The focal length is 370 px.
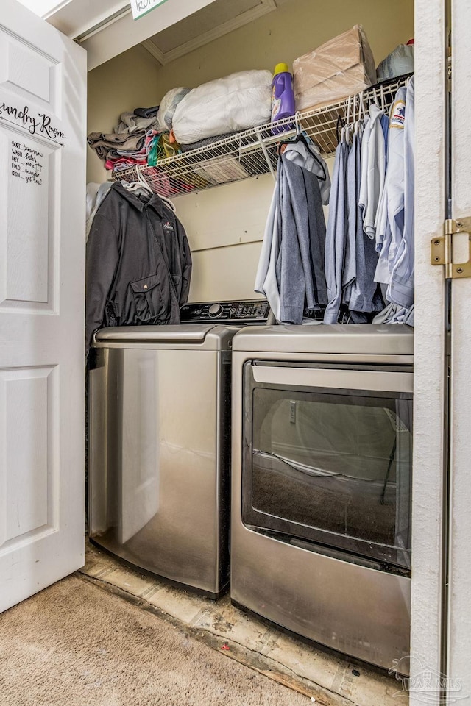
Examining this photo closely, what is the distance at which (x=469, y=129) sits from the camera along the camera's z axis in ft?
2.31

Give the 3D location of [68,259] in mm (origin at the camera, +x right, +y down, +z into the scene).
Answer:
(-623, -347, 1372)

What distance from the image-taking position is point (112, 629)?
1104 millimetres

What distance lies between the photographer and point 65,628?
111 centimetres

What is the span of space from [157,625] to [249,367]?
2.75ft

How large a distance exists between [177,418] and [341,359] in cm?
60

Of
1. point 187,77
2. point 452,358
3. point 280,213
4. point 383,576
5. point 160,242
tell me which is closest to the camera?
point 452,358

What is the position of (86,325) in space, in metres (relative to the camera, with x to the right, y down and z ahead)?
(-0.63, -0.12, 1.55)

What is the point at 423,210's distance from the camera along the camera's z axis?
76 centimetres

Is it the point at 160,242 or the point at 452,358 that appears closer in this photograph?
the point at 452,358

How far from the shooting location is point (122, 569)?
1427 mm

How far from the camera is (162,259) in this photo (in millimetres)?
1831

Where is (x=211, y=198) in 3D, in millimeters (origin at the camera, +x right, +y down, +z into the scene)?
(-141, -912, 2170)

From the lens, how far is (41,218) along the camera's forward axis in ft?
4.25

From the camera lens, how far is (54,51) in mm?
1314

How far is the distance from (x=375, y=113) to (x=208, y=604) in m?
1.77

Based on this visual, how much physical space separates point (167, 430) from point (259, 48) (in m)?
2.15

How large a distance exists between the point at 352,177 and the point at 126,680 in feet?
5.40

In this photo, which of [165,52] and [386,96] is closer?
[386,96]

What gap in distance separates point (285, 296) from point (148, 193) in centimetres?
108

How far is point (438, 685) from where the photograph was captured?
74 cm

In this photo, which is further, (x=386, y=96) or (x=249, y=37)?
(x=249, y=37)

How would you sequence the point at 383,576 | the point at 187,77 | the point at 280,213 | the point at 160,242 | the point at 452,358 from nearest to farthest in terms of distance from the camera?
the point at 452,358
the point at 383,576
the point at 280,213
the point at 160,242
the point at 187,77
